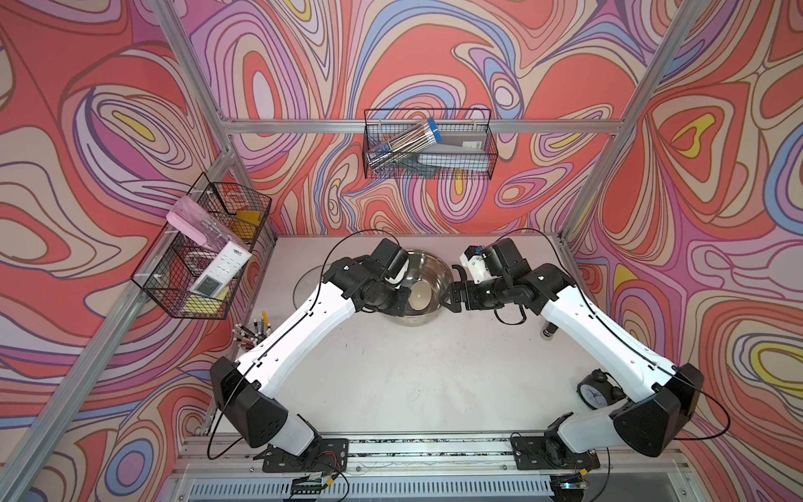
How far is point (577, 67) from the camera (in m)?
0.82
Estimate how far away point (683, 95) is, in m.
0.74
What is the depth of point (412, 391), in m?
0.85
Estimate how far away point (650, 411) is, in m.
0.40
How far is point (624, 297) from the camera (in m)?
0.93
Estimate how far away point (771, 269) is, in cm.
56.4
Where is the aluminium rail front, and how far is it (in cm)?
(472, 469), 74.1 cm
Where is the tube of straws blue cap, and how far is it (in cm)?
(426, 134), 78.8 cm
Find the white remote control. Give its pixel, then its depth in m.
(227, 262), 0.693 m
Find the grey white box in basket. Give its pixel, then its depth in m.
(465, 149), 0.900 m
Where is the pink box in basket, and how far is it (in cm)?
(191, 216), 68.5 cm
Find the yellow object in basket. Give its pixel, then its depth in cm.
(245, 222), 79.2 cm
